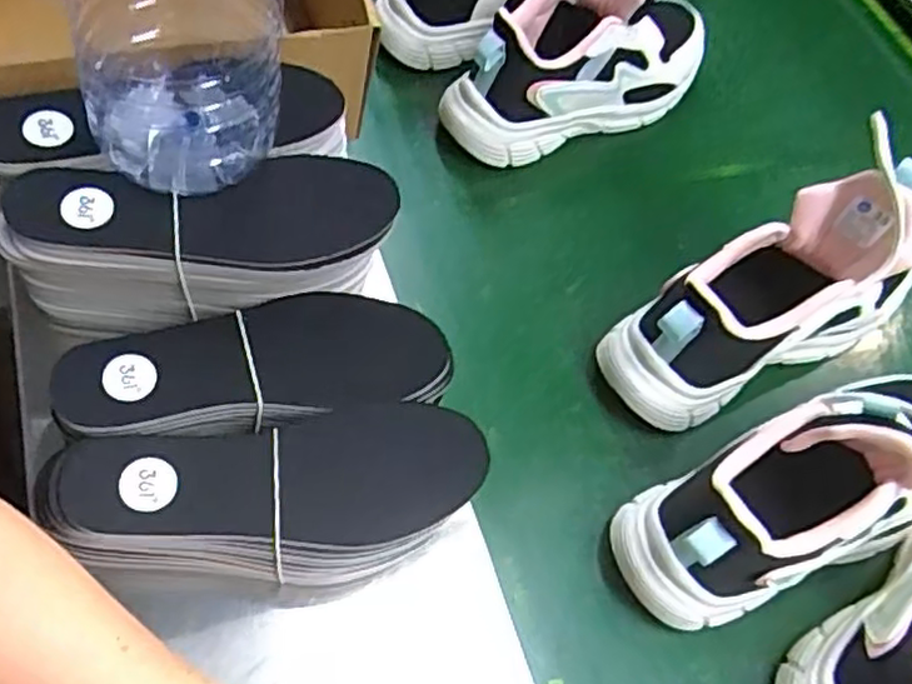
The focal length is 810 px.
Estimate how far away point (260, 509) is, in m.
0.394
